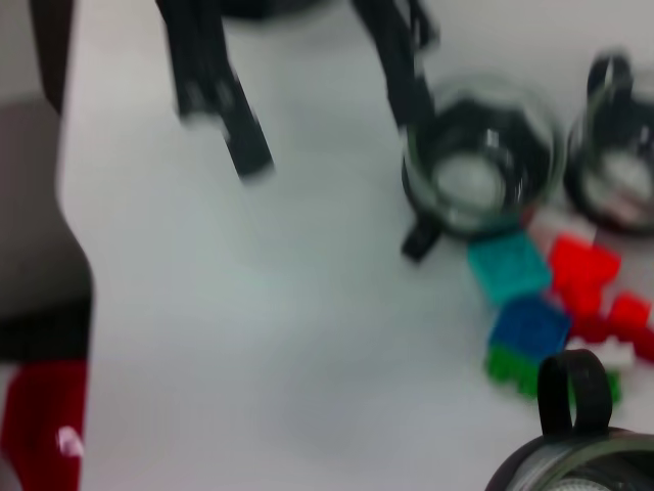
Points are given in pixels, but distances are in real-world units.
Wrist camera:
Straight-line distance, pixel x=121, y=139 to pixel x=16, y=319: 33.4 inches.
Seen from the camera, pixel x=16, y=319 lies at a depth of 42.0 inches.
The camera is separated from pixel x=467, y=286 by 12.8 inches.
